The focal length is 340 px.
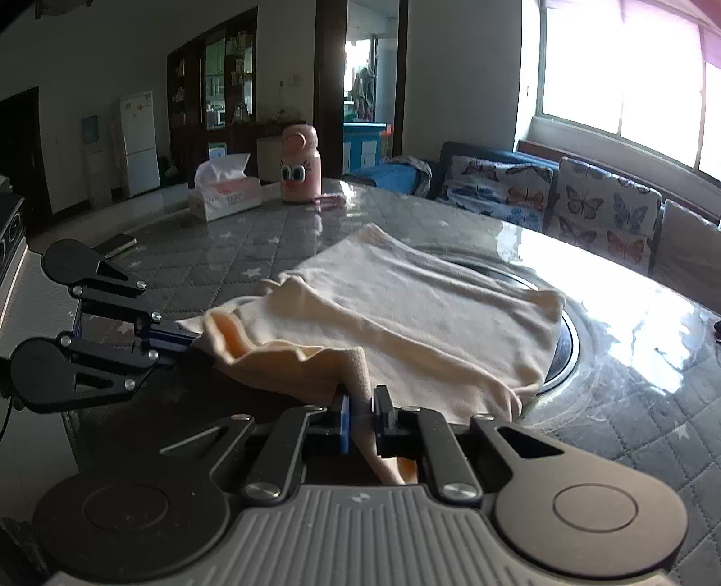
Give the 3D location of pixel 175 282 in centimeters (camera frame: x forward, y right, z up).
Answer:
(36.1, -22.6, 3.6)

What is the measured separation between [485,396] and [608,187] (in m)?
1.737

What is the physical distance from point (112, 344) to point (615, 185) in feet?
6.391

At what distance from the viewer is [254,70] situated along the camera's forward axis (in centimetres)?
260.0

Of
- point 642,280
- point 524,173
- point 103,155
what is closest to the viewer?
point 642,280

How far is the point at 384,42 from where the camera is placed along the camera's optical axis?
330.0cm

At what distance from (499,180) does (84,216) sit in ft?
15.467

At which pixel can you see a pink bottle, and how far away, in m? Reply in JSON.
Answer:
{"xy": [300, 165], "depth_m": 0.582}

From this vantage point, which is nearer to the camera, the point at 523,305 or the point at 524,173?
the point at 523,305

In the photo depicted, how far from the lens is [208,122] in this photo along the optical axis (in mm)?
3732

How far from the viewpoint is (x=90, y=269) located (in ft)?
0.594

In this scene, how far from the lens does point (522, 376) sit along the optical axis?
249mm

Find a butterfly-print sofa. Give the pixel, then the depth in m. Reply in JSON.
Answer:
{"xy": [554, 199], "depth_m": 1.487}

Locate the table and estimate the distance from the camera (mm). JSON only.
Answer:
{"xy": [271, 235], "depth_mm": 483}

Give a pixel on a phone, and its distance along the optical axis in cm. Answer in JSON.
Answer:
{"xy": [117, 244], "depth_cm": 44.6}

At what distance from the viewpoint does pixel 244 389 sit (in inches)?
9.01

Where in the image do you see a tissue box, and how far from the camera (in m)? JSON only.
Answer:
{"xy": [223, 192], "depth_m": 0.540}

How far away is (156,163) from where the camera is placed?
361.6 centimetres

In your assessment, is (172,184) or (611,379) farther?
(172,184)

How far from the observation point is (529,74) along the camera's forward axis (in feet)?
5.296

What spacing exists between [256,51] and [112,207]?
2670mm

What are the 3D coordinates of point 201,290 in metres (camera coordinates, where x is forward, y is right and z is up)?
(0.346, -0.180, 0.024)
